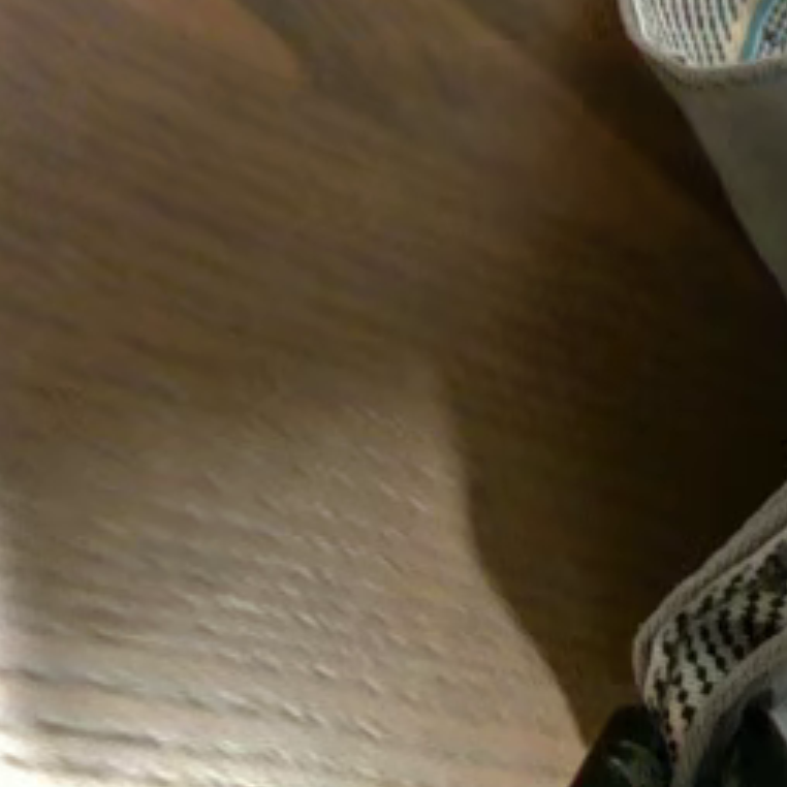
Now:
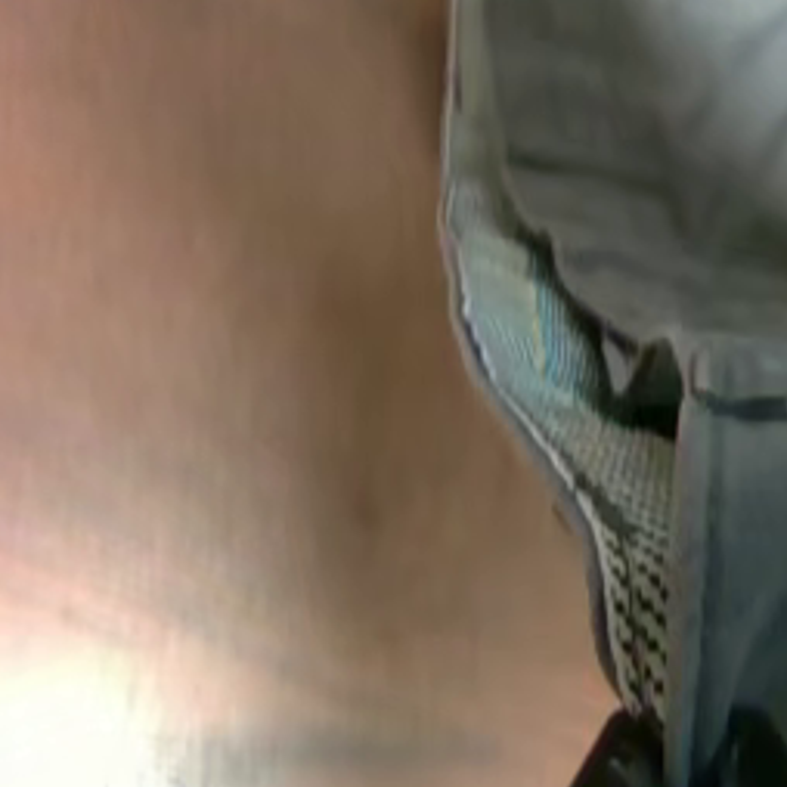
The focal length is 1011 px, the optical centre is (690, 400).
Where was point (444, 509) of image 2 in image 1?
out of view
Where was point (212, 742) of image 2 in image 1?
out of view
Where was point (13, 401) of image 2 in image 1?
out of view
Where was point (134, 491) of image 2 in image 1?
out of view
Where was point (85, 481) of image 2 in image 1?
out of view
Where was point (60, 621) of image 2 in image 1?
out of view
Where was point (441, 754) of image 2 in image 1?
out of view
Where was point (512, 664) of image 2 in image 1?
out of view
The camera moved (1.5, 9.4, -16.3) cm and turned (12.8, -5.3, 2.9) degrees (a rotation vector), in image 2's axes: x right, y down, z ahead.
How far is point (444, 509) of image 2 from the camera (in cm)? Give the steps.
In image 1: out of view, so can't triangulate
Depth by eye ≈ 27.2 cm
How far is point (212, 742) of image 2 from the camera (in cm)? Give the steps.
In image 1: out of view, so can't triangulate
Depth by eye ≈ 24.6 cm
